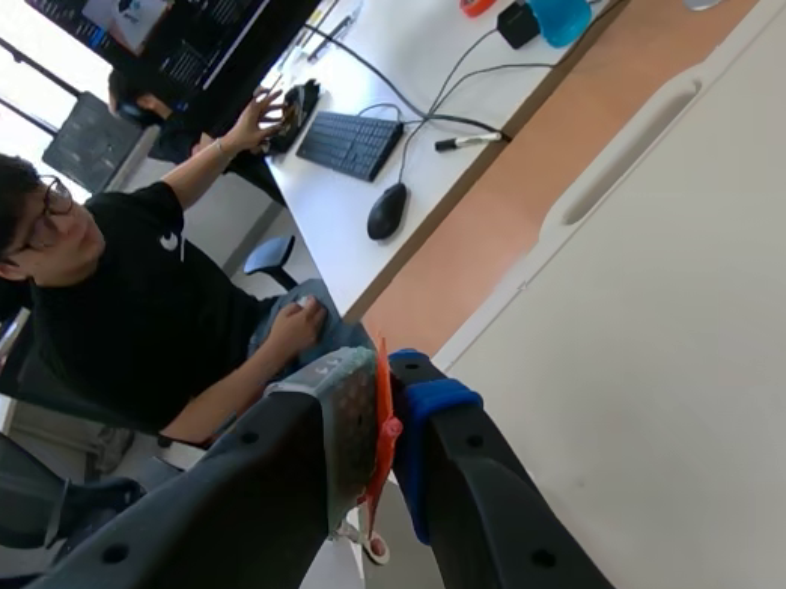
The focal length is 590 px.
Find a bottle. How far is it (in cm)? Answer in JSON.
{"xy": [557, 21], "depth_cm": 78.8}
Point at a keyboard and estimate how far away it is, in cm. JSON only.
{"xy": [354, 146], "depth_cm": 110.2}
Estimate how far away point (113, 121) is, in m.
2.839
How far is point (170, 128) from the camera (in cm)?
232.5
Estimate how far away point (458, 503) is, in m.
0.085
